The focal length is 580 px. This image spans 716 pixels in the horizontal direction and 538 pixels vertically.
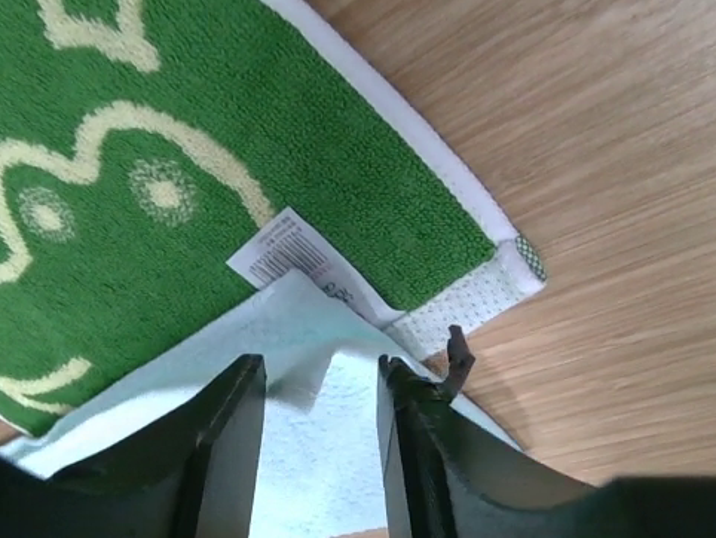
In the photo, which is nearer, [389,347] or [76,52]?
[76,52]

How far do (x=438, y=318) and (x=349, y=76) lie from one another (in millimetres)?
75

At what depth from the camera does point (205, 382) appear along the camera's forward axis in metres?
0.20

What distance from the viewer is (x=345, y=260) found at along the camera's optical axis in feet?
0.55

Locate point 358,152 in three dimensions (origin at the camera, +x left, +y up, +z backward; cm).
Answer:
(0.0, 2.9, -14.6)

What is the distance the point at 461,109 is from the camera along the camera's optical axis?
0.446 ft

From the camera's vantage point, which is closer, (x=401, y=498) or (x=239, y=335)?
(x=401, y=498)

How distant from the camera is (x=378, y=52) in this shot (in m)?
0.13

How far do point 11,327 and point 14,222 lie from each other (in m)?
0.06

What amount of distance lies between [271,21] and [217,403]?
83mm

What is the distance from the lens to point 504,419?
0.20 meters

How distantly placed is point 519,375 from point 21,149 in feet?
0.54

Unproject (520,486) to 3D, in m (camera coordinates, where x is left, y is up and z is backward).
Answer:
(-0.020, -0.026, -0.070)

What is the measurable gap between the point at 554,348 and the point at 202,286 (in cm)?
10.9

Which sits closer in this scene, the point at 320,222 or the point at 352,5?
the point at 352,5

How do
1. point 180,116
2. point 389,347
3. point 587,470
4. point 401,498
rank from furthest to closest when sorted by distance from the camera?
point 587,470
point 389,347
point 180,116
point 401,498

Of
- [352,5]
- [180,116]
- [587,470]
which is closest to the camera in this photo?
[352,5]

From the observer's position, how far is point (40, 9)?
13.9 cm

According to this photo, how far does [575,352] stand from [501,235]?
46mm

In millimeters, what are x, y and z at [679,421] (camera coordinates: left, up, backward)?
(-99, -47, -180)

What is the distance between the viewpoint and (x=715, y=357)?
0.16 m

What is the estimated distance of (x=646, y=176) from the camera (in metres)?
0.14

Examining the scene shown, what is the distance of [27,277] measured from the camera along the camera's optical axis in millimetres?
197
